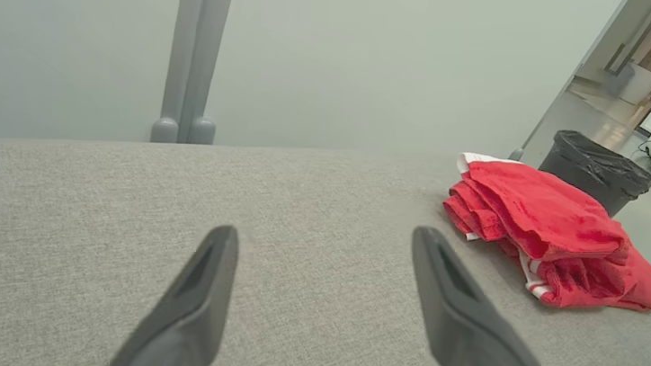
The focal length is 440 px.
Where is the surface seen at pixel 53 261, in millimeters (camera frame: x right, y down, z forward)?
(-154, 44, 239)

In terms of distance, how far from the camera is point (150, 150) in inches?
15.20

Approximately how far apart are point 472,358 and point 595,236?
0.375m

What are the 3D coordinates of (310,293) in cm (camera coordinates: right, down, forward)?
(-0.9, 7.4, 28.9)

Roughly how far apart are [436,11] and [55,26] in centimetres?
63.0

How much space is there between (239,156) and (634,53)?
4703mm

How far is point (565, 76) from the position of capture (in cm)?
116.4

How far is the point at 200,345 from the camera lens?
7.8 centimetres

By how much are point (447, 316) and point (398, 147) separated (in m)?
0.951

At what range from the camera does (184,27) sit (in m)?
0.626

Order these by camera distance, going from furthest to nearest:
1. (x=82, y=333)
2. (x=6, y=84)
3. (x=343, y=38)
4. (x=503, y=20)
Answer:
(x=503, y=20) > (x=343, y=38) > (x=6, y=84) > (x=82, y=333)

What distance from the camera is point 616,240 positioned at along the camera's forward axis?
0.375 m

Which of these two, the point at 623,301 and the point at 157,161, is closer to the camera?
the point at 157,161

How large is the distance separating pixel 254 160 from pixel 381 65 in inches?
19.46

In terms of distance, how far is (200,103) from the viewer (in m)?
0.712

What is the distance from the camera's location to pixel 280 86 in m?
0.765

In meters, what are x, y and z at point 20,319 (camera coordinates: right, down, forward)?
(-0.150, 0.067, 0.204)

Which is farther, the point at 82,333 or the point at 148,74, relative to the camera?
the point at 148,74

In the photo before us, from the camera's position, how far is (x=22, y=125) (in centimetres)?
58.1

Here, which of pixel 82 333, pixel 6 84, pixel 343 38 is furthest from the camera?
pixel 343 38

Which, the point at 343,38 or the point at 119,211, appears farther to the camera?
the point at 343,38

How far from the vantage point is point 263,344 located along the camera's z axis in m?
0.243

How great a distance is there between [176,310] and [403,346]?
9.28 inches
